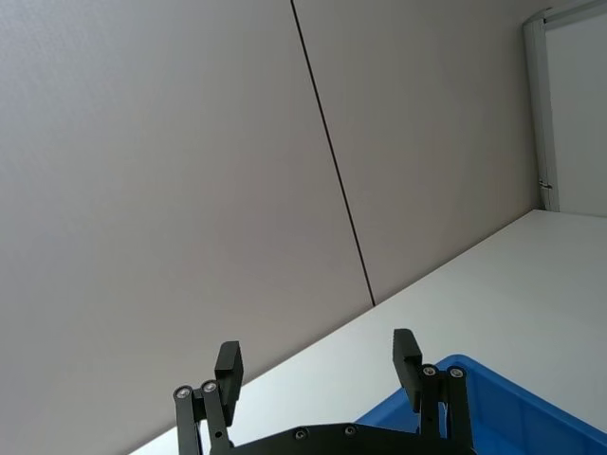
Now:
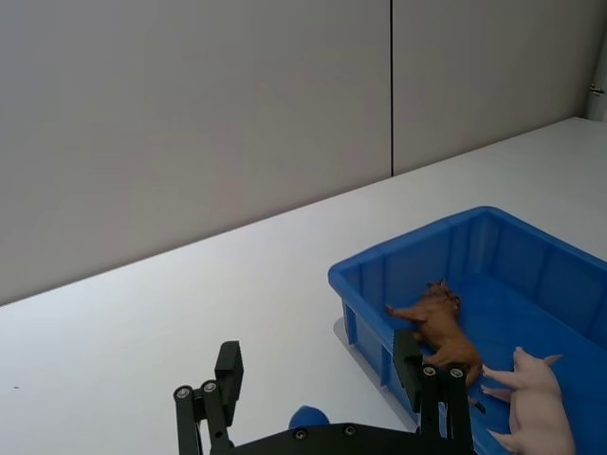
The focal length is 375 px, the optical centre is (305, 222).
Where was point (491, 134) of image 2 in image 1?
[460, 242]
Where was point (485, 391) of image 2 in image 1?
out of view
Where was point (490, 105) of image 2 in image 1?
[451, 219]
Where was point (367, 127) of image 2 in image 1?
[339, 268]
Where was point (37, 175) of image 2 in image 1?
[24, 394]
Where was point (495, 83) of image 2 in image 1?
[450, 200]
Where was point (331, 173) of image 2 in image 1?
[313, 318]
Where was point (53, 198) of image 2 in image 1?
[41, 412]
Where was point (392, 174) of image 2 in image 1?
[373, 304]
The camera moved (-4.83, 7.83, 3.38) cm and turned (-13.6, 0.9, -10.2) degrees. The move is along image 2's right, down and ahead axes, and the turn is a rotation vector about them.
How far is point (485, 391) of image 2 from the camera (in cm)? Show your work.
In image 1: out of view, so can't triangulate
Depth by eye ≈ 26.1 cm
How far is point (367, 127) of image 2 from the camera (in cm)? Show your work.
In image 1: (339, 268)
Lens distortion: small
Corrected for the turn = (339, 268) rotated by (13.6, -0.9, 10.2) degrees = (332, 184)
Parallax in y = 184 - 127 = 57 px
Pixels from centre = 184 - 222 = -38 px
Depth = (focal length × move down - pixels from centre × move ahead) / parallax = (375 × 7.83 - (-38) × 3.38) / 57 = (2936.25 - (-128.44)) / 57 = 3064.69 / 57 = 53.8 cm
